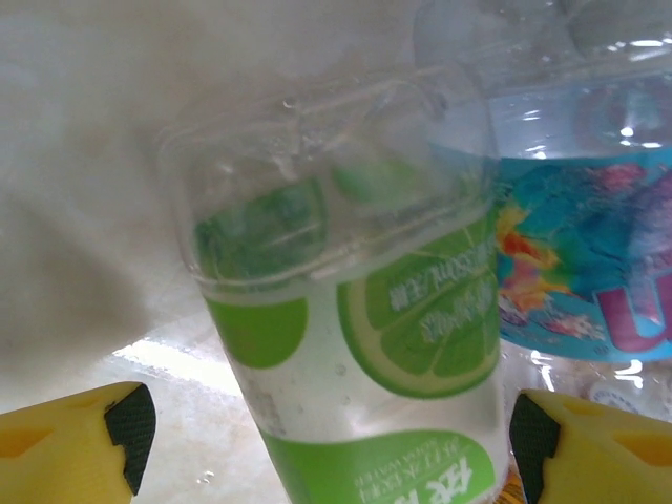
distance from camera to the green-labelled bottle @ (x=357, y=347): 6.6 cm
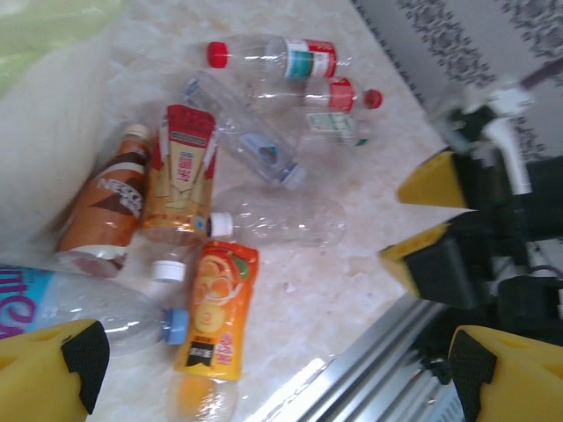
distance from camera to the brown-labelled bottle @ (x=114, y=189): 31.1 cm
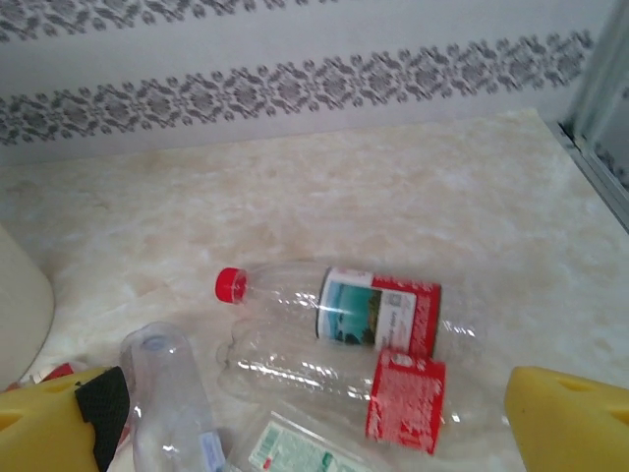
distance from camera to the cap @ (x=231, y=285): 33.7 cm
